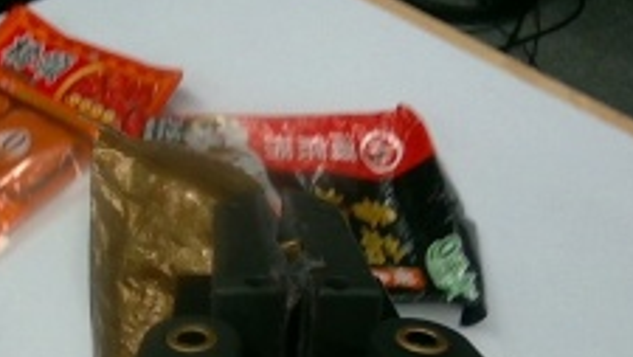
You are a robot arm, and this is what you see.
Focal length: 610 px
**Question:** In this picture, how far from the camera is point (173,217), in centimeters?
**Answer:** 10.0cm.

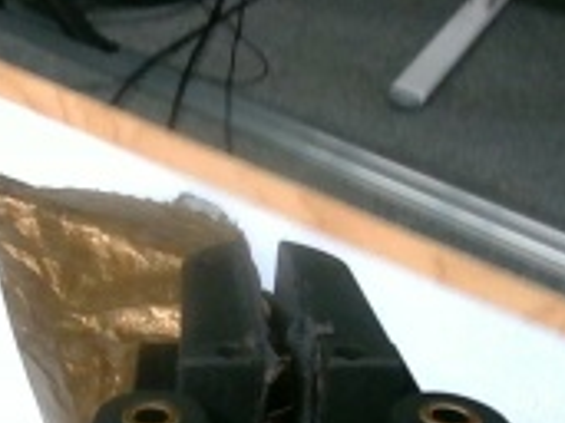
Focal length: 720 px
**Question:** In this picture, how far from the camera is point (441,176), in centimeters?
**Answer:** 131.6cm.

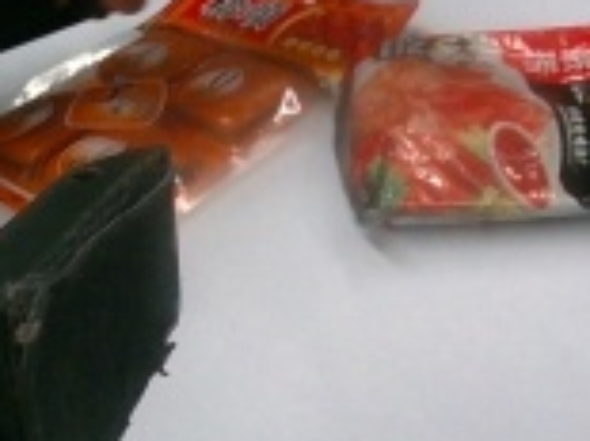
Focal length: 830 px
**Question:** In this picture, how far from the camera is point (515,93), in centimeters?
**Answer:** 38.6cm.

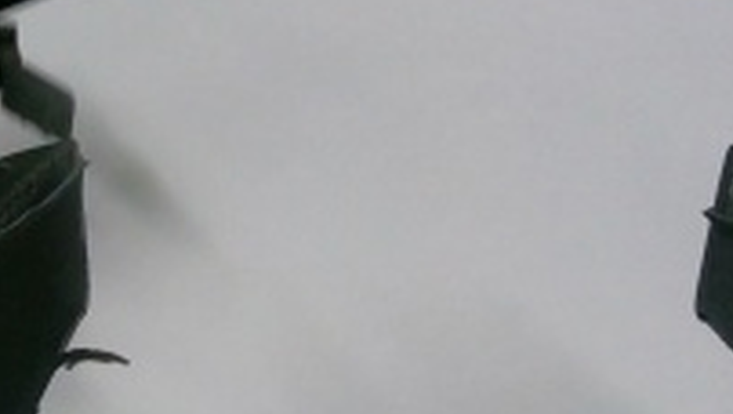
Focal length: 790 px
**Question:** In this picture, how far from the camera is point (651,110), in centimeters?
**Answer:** 41.1cm.

